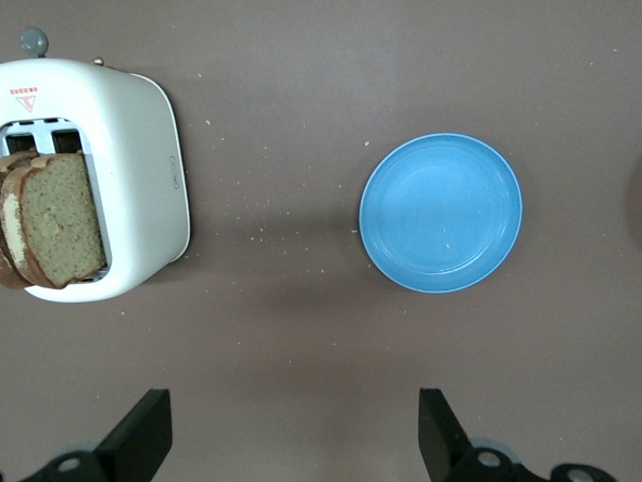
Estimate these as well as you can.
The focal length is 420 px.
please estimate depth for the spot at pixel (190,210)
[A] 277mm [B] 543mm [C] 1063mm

[B]

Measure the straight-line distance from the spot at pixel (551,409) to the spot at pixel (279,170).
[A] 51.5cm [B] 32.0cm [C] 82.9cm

[A]

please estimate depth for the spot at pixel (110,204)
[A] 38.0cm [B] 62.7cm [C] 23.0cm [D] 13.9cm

[A]

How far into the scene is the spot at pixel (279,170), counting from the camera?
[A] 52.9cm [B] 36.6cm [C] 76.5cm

[A]

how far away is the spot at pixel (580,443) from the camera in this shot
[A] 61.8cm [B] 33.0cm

[A]

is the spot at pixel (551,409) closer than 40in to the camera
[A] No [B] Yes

[B]

